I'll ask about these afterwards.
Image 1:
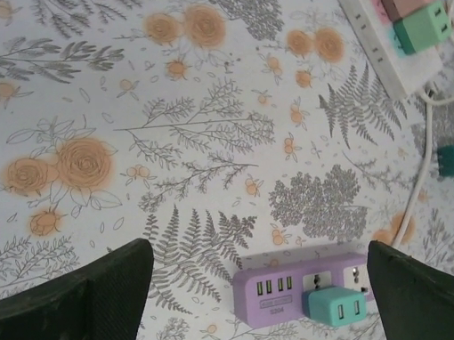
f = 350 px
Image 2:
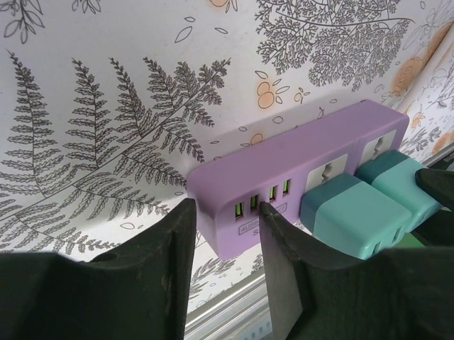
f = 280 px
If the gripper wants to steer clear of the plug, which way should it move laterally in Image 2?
left
